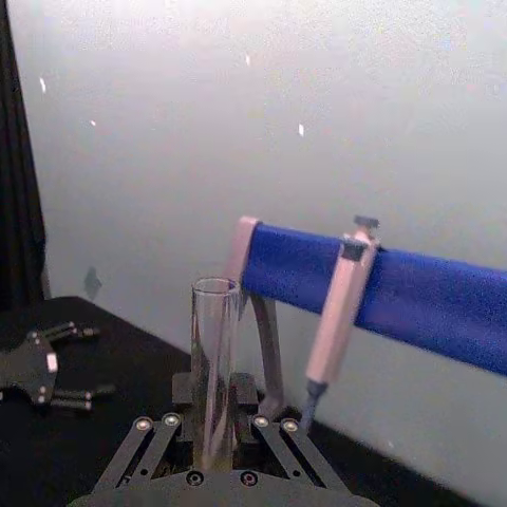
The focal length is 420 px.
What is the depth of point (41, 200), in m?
0.98
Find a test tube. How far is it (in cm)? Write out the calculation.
Location: (209, 398)
Edge pixels: (191, 373), (230, 374)
Apparent size = √((230 - 191)² + (374 - 373)²) = 39 px
Real size ≈ 1.3 cm
Depth = focal length · real size / apparent size = 420 · 1.3 / 39 = 14.0 cm
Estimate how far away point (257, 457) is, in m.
0.14
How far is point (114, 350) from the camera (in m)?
0.71
